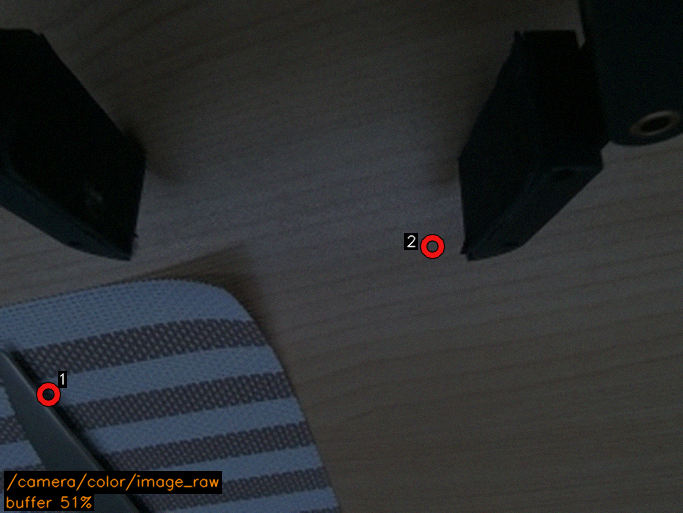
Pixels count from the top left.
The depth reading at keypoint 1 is 14 centimetres.
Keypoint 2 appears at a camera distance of 12 centimetres.
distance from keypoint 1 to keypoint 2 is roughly 12 centimetres
